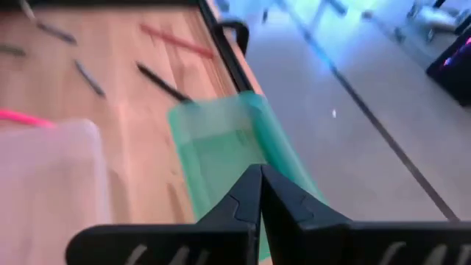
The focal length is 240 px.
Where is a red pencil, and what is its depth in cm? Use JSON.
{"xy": [169, 37], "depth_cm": 46.1}
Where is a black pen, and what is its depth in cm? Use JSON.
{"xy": [182, 98], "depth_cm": 37.5}
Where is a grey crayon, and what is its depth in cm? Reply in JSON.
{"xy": [87, 76], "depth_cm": 36.5}
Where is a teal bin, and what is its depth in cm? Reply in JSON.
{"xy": [229, 137], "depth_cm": 35.0}
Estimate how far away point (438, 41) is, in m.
2.69
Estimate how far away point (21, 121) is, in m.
0.30
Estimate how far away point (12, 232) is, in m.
0.23
